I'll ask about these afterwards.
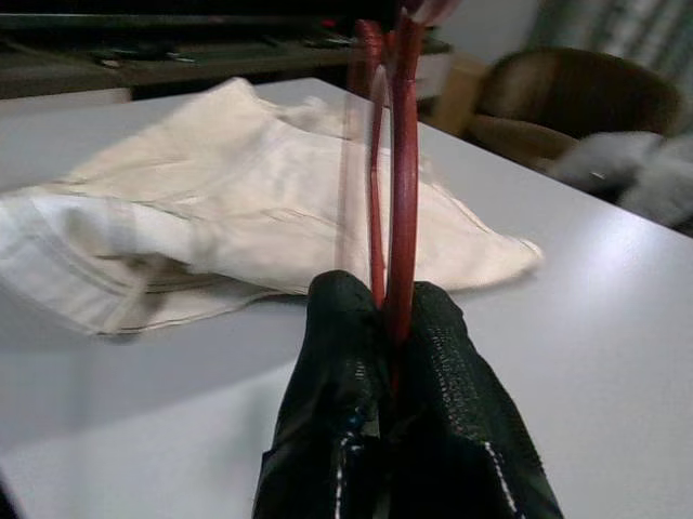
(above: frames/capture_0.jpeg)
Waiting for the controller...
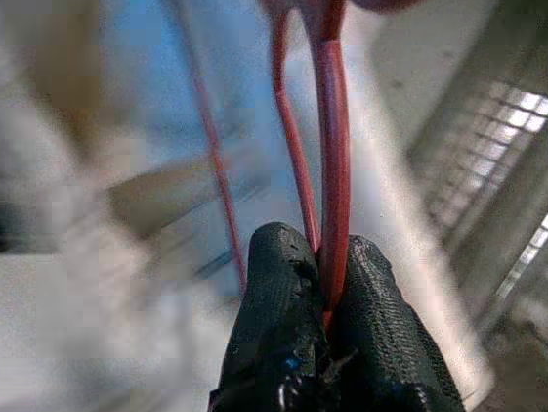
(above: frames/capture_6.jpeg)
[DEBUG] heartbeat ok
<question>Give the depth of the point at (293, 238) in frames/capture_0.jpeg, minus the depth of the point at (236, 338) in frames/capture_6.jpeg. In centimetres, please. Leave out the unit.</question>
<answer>26.1</answer>
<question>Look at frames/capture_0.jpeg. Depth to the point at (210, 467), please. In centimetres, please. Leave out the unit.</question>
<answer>24.3</answer>
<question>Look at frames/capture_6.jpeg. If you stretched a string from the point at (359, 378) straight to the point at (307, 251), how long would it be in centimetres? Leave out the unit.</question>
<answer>2.7</answer>
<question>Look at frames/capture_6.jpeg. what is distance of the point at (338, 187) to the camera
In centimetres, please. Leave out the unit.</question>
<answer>6.7</answer>
